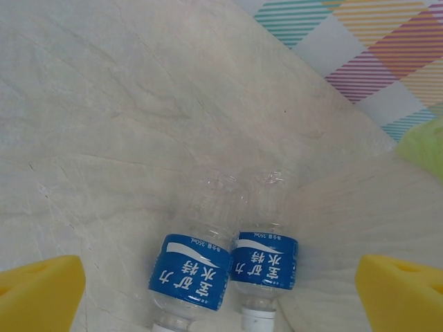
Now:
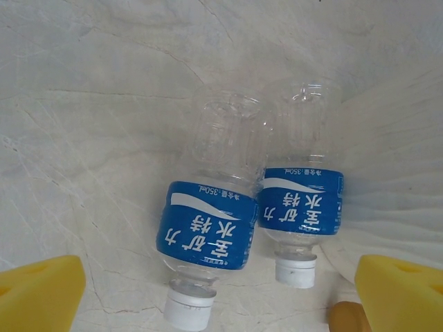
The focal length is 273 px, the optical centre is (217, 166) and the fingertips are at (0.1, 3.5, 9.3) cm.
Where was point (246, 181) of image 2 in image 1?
[225, 238]
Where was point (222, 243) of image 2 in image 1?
[205, 284]
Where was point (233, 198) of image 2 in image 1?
[216, 250]
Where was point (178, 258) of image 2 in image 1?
[168, 294]
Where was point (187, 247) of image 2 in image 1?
[178, 286]
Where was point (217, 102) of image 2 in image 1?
[208, 178]
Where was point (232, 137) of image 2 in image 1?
[218, 205]
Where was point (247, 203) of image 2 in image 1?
[225, 256]
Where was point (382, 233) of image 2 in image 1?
[325, 290]
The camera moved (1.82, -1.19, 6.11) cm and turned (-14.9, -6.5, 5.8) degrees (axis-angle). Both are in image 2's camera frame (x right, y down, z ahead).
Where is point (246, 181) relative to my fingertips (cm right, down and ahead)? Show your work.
In image 1: (225, 238)
Lens distortion: small
Without the rotation = (225, 238) rotated by (14.9, 6.5, -5.8) degrees = (259, 163)
Disparity in y = 163 − 181 = -18 px
Pixels from centre = 163 − 166 = -3 px
Depth = (focal length × move down − pixels from centre × move ahead) ÷ disparity = (273 × (-1.19) − (-3) × 6.11) ÷ (-18) = (-324.87 − (-18.33)) ÷ (-18) = -306.54 ÷ (-18) = 17.0 cm
Right of the camera = (x − centre x) × depth ÷ focal length = (246 − 217) × 17.0 ÷ 273 = 1.8 cm
Down from the camera = (y − centre y) × depth ÷ focal length = (181 − 166) × 17.0 ÷ 273 = 0.9 cm
Offset = (right, down, depth) − fingertips = (1.8, 0.9, 17.0) − (0.1, 3.5, 9.3) = (1.7, -2.6, 7.7) cm
Between the fingers? no
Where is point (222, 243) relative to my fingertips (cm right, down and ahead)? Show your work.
In image 1: (205, 284)
Lens distortion: small
Without the rotation = (205, 284) rotated by (14.9, 6.5, -5.8) degrees = (244, 206)
Disparity in y = 206 − 243 = -37 px
Pixels from centre = 206 − 166 = 40 px
Depth = (focal length × move down − pixels from centre × move ahead) ÷ disparity = (273 × (-1.19) − 40 × 6.11) ÷ (-37) = (-324.87 − 244.4) ÷ (-37) = -569.27 ÷ (-37) = 15.4 cm
Right of the camera = (x − centre x) × depth ÷ focal length = (222 − 217) × 15.4 ÷ 273 = 0.3 cm
Down from the camera = (y − centre y) × depth ÷ focal length = (243 − 166) × 15.4 ÷ 273 = 4.3 cm
Offset = (right, down, depth) − fingertips = (0.3, 4.3, 15.4) − (0.1, 3.5, 9.3) = (0.2, 0.8, 6.1) cm
Between the fingers? no
